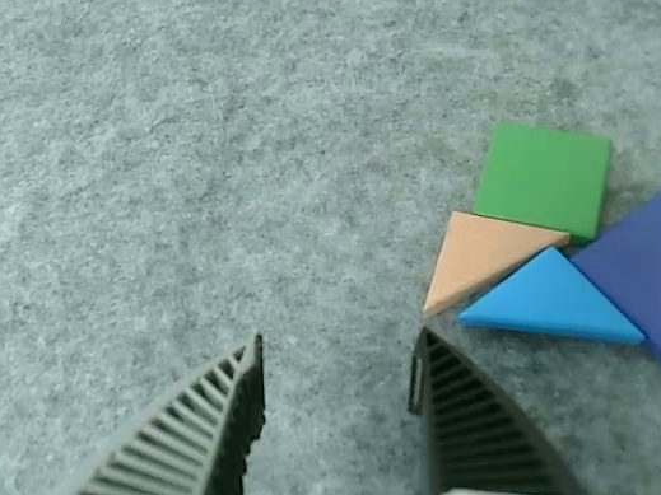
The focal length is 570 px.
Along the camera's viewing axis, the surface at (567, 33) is 7.7 in out.
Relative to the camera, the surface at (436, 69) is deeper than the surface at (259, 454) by 1.7 in.
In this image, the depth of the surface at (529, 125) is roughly 7.4 in.
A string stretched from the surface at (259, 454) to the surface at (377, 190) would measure 3.5 in.
